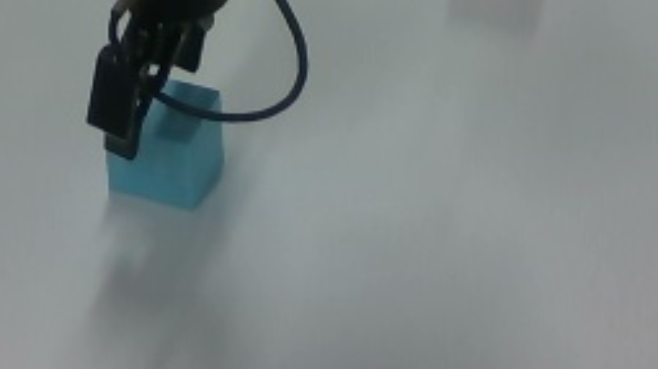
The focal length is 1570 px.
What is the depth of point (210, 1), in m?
0.922
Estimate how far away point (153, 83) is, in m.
0.959
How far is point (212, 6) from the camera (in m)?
0.928
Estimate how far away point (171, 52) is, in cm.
95.5
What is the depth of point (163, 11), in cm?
92.0
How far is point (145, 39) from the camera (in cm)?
93.9
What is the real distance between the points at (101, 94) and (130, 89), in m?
0.022
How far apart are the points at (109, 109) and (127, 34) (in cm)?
5.0
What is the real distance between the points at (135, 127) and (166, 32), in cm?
6.9
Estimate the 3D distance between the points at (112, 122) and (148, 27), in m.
0.064
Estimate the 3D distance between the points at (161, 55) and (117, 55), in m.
0.044
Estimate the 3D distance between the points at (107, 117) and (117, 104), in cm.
1.9
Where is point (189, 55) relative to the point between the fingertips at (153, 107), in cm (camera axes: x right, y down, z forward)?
2.4, -3.3, 1.8
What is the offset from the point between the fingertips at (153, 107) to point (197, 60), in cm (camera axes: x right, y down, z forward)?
3.0, -3.0, 1.8
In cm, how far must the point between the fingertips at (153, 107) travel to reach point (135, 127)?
5.9
